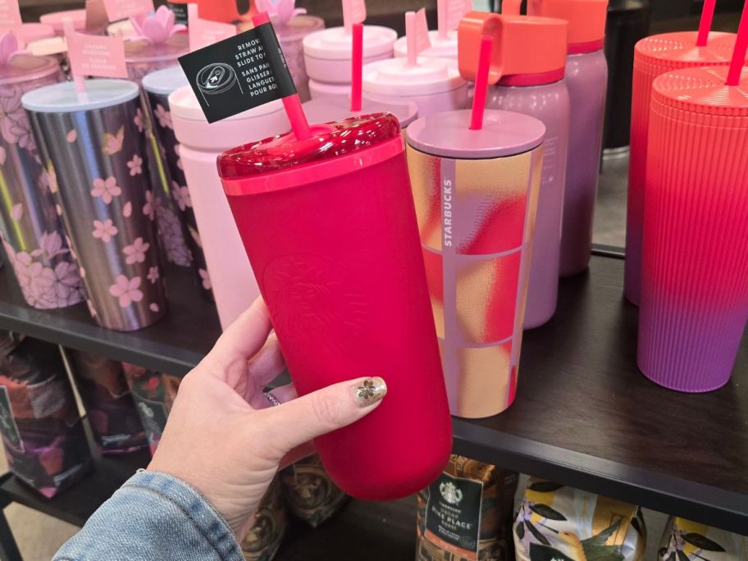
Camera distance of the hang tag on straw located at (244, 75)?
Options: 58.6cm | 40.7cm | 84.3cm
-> 58.6cm
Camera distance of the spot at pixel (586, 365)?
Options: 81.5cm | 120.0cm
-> 81.5cm
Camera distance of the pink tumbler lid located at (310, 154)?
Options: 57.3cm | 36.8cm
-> 57.3cm
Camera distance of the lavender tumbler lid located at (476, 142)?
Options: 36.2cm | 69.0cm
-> 69.0cm
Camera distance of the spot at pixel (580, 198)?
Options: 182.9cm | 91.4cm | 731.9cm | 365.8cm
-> 91.4cm
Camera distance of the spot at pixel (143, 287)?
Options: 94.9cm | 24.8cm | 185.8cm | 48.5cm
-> 94.9cm
